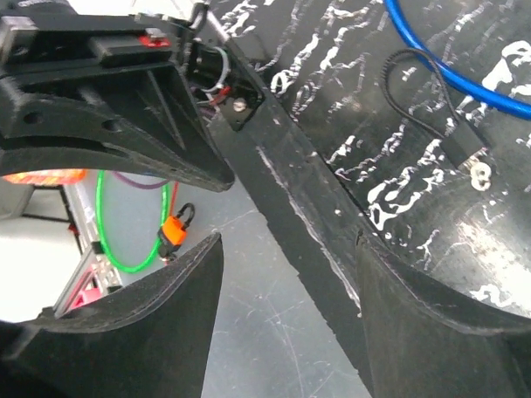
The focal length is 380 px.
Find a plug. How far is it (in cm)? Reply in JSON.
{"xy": [463, 144], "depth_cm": 33.6}
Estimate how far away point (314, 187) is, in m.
0.46
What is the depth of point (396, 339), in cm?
9.1
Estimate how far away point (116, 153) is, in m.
0.20
